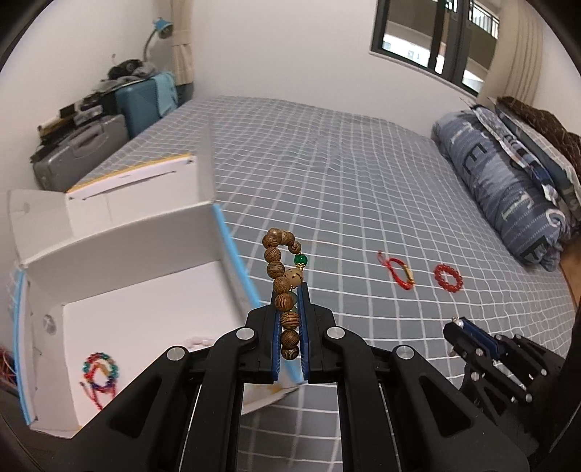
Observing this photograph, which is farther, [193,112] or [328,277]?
[193,112]

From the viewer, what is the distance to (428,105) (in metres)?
0.889

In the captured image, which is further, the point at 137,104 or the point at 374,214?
the point at 137,104

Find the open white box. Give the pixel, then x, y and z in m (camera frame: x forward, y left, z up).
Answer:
[120, 261], at (0.249, 0.239, -0.033)

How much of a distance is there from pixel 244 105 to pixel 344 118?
510 mm

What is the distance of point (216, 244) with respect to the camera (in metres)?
0.323

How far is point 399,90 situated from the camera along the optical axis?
88.3 cm

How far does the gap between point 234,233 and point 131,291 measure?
0.215 metres

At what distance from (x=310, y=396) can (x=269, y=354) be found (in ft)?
0.722

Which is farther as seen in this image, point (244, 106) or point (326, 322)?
point (244, 106)

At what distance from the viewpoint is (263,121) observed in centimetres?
88.1

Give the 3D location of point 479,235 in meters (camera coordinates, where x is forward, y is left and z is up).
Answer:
(0.532, -0.625, 0.011)

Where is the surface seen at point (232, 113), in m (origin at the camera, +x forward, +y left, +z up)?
(0.910, 0.263, 0.586)

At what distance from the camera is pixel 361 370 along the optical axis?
0.199 ft

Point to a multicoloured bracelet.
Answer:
[100,370]

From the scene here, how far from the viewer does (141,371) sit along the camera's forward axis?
0.211m

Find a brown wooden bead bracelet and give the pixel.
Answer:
(281, 276)

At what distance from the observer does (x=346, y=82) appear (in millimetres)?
924

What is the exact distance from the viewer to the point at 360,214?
512mm

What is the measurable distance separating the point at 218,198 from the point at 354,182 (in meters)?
0.388
